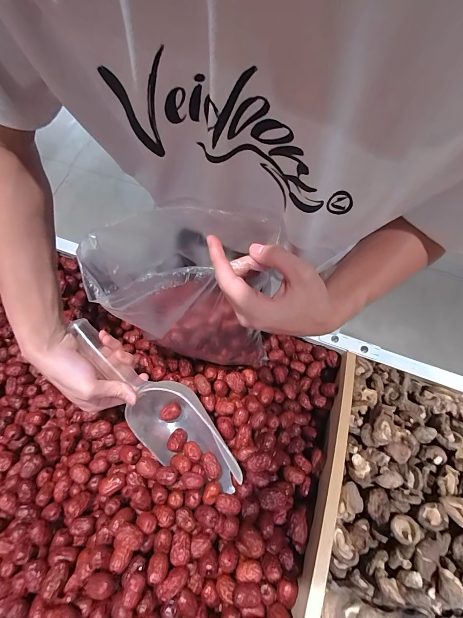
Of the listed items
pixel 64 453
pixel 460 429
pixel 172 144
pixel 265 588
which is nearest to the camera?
pixel 172 144

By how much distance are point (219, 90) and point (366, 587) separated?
0.527 metres

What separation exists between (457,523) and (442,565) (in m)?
0.052

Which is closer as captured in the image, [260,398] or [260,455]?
[260,455]

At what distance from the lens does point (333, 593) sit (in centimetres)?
33.0

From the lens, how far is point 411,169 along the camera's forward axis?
0.706ft

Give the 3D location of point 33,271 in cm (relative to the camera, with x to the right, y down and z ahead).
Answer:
(-22.1, -4.2, 34.4)

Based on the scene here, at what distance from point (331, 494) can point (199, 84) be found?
425 mm

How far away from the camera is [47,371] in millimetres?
342

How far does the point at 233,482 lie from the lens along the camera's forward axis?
39.1 cm

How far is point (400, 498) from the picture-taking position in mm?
396

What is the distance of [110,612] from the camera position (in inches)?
12.20

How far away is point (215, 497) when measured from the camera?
0.375m

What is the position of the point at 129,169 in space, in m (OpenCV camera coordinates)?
(-0.127, -0.173, 0.383)

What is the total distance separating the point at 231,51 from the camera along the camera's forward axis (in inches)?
6.54

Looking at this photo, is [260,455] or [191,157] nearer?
[191,157]

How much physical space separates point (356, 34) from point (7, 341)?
664mm

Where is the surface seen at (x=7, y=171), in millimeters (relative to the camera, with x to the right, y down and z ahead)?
(-232, -143, 319)

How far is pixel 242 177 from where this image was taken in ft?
0.890

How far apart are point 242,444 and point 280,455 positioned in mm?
56

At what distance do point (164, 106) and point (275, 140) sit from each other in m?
0.082

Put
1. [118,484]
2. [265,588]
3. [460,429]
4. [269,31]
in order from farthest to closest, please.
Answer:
[460,429] > [118,484] > [265,588] > [269,31]

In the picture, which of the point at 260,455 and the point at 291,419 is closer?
the point at 260,455
